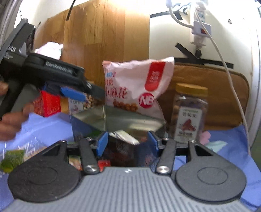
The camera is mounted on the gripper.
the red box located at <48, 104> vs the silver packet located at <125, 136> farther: the red box
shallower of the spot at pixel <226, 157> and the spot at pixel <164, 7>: the spot at pixel <226, 157>
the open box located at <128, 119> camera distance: 27 cm
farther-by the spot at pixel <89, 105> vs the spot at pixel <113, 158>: 22 cm
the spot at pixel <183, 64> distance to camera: 34 cm
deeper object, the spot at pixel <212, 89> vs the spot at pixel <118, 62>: the spot at pixel <118, 62>
